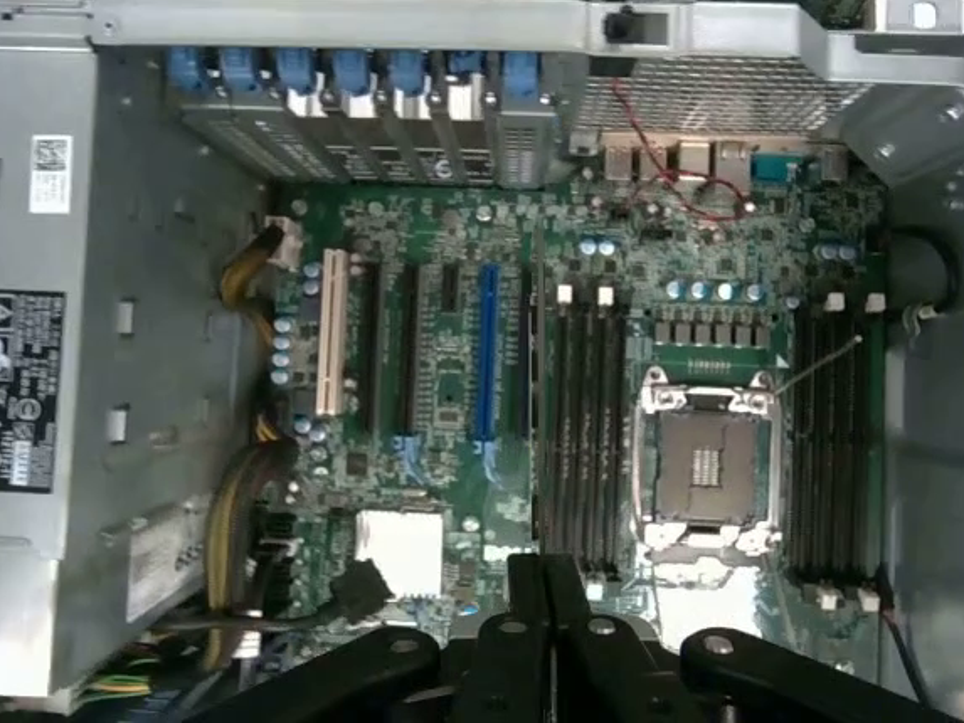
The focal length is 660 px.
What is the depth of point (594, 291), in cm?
35.2
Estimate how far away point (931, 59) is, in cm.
21.5
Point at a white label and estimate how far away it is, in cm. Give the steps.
Position in the image: (51, 150)
Edge pixels: (49, 213), (52, 137)
Span in the image = √((52 - 49)² + (213 - 137)²) = 76 px
Physical span ≈ 2.5 cm
Distance = focal length · physical span / span in the image = 660 · 2.5 / 76 = 21.7 cm
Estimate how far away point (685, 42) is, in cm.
20.3
